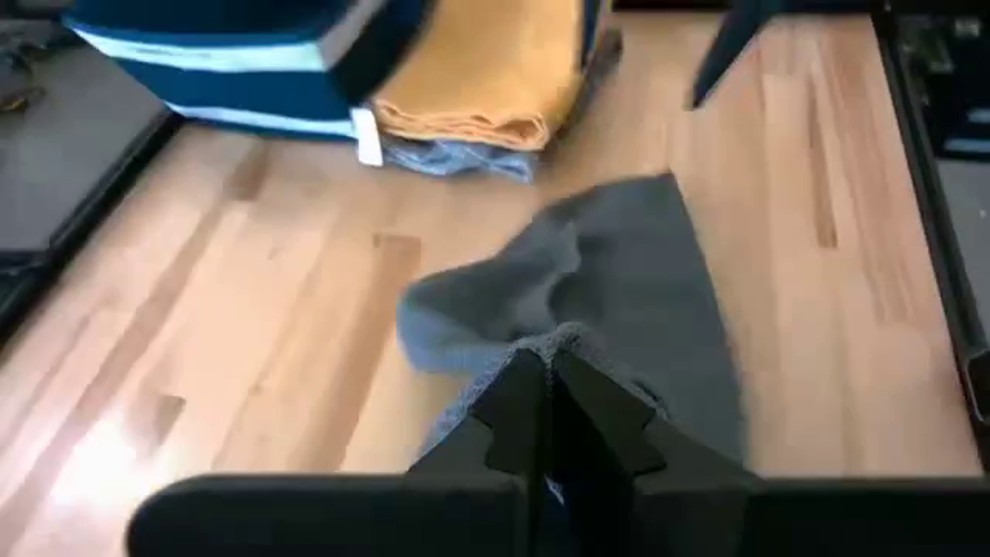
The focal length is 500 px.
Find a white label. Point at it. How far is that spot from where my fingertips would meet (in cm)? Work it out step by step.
Where the fingertips would meet: pixel (545, 371), depth ≈ 11.0 cm
White label: pixel (365, 126), depth ≈ 46.3 cm
Ahead = object depth − fingertip depth = 46.3 − 11.0 = 35.3 cm
Right of the fingertips ≈ -13.4 cm
Down from the fingertips ≈ -16.5 cm
Total distance = √(ahead² + right² + down²) = √(35.3² + (-13.4)² + (-16.5)²) = 41.2 cm
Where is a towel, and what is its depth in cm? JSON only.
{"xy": [483, 87], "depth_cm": 44.7}
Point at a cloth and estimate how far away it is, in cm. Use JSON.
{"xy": [593, 287], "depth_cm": 37.2}
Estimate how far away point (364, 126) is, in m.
0.464
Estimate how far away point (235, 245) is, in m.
0.468
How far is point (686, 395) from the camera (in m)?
0.325
